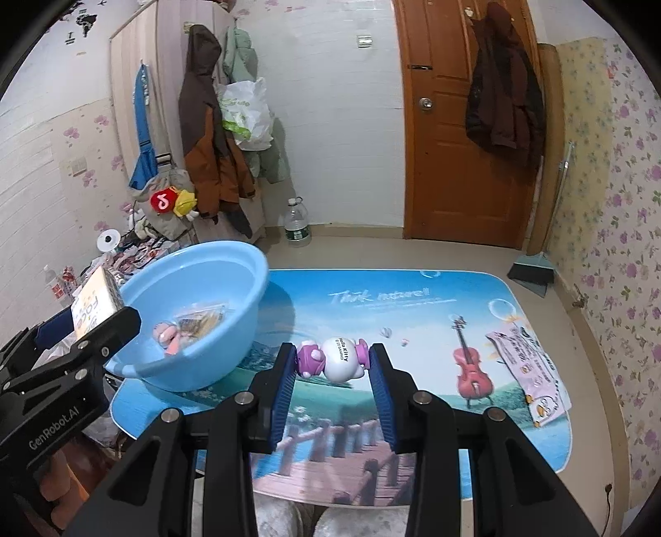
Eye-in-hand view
**How much distance separates the camera from the point at (183, 394)? (in centimetres) A rough figure will do.**
The point at (183, 394) sits 25cm from the camera.

**Range to the point at (377, 234)? (in centimetres) A rough figure will do.**
The distance from the camera to the point at (377, 234) is 170cm.

**Quick one: how much further out is the point at (157, 161) than the point at (145, 295)? (in centimetres) A rough figure will do.**
Seen from the camera, the point at (157, 161) lies further off than the point at (145, 295) by about 45cm.

**What's the range from the camera to the point at (216, 251)? (in centimetres) A rough figure will do.**
The distance from the camera to the point at (216, 251) is 37cm.

**What's the camera depth reading for the point at (246, 310)? (in centimetres) A rough figure will do.**
The point at (246, 310) appears at a camera distance of 23cm.

**is the point at (262, 357) closer than 20cm to the camera**
No

**Between the point at (157, 161) and the point at (246, 310), what's the distance? (in centimetres) A rough figure will do.**
The straight-line distance between the point at (157, 161) and the point at (246, 310) is 100cm.

